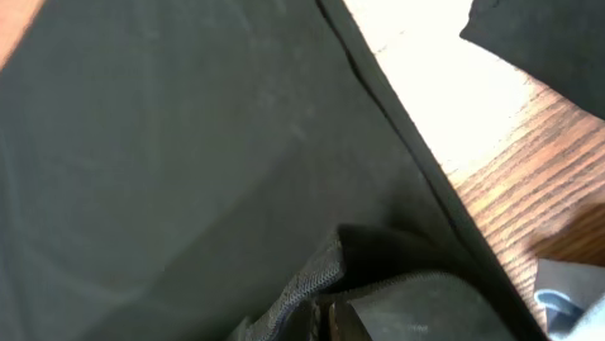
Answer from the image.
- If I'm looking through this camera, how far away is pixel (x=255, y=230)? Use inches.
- Maybe 8.3 in.
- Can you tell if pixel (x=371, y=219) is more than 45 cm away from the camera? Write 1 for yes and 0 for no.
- 0
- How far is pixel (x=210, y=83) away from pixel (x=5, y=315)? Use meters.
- Straight line: 0.299 m.
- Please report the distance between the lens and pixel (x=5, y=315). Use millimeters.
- Looks like 353 mm.
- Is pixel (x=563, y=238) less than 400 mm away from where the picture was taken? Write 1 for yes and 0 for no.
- 1
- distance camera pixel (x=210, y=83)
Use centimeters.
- Pixel (x=210, y=83) sits about 20.7 cm away.
